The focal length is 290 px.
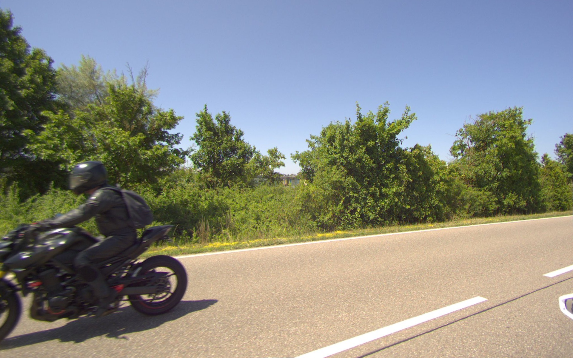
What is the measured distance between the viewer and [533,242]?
7.64m

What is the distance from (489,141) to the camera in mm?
18616

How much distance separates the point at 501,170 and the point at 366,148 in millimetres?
9929

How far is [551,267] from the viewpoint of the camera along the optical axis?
17.4 feet

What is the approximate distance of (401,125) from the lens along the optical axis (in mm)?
12567

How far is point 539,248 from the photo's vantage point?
6842mm

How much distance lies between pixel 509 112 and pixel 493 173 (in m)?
3.47

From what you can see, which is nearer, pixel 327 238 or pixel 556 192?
pixel 327 238

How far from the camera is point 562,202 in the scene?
20.9 m

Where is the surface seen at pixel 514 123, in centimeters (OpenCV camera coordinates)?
(1319, -322, 1716)

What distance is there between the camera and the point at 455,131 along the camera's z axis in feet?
64.6

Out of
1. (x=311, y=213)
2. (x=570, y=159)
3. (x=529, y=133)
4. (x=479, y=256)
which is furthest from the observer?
(x=570, y=159)

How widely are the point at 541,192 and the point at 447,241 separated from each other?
1842cm

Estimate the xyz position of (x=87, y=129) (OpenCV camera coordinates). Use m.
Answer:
(-6.18, -1.53, 9.02)

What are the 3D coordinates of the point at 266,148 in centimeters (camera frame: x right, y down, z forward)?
(-184, -264, 2444)

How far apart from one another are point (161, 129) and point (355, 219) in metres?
7.83

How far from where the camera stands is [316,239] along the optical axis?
747 cm

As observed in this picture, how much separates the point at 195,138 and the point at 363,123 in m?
9.28

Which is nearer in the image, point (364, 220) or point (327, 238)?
point (327, 238)

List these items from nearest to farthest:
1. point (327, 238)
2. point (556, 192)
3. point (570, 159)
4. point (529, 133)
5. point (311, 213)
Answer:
point (327, 238), point (311, 213), point (529, 133), point (556, 192), point (570, 159)

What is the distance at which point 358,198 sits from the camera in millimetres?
11622

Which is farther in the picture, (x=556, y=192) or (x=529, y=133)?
(x=556, y=192)

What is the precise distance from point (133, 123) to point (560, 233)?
1401 cm
